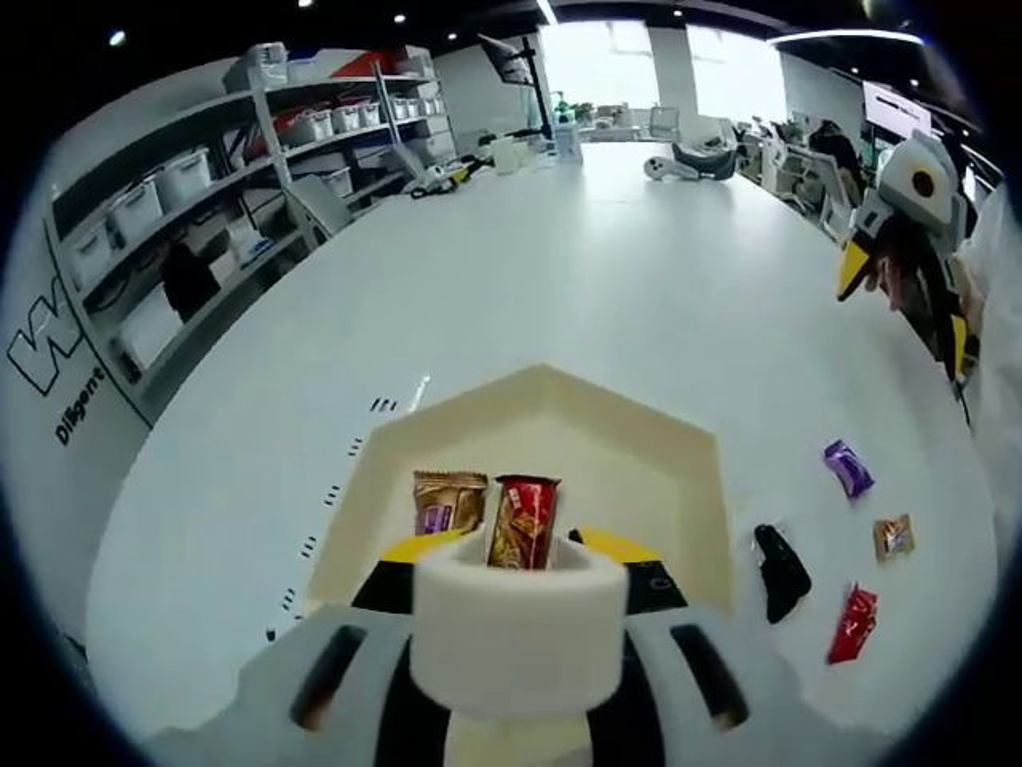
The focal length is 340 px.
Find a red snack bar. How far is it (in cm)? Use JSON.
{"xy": [522, 523], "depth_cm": 14.8}
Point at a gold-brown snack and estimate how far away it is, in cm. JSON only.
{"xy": [447, 499], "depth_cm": 16.4}
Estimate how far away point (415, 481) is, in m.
0.174
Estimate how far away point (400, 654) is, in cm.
4.5
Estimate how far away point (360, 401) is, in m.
0.264
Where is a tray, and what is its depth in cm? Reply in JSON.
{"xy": [647, 449], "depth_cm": 17.0}
